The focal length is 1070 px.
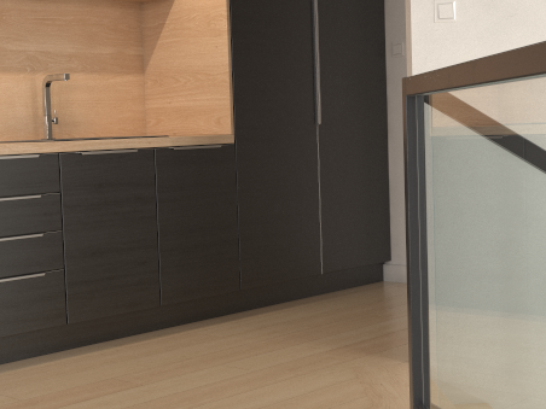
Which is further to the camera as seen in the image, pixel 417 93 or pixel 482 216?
pixel 417 93

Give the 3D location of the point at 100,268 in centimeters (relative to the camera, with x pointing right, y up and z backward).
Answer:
(-71, -26, -441)

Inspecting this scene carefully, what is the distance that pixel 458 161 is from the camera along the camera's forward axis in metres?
2.34

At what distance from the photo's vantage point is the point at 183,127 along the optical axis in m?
5.18

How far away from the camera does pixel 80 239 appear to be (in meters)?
4.33

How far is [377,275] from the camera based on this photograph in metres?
5.91

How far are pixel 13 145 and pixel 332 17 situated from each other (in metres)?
2.04

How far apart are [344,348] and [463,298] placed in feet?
6.28

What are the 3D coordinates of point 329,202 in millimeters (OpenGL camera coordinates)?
(289, 12, -5500)

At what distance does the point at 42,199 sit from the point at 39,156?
0.56 ft

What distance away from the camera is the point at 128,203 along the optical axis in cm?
451

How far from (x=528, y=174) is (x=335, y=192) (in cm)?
373

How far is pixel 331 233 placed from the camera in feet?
18.1

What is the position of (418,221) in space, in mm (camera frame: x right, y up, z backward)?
(390, -45, -2868)

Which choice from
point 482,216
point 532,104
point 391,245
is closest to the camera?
point 532,104

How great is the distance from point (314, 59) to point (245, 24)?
1.69 feet

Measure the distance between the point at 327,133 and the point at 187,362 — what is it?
1825mm

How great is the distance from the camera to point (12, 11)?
4.76m

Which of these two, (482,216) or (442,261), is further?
(442,261)

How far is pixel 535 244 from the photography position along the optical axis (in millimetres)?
1779

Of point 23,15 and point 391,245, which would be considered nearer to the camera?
point 23,15

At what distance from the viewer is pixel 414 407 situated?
2.91m

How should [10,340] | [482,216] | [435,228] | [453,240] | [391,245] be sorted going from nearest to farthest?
[482,216], [453,240], [435,228], [10,340], [391,245]
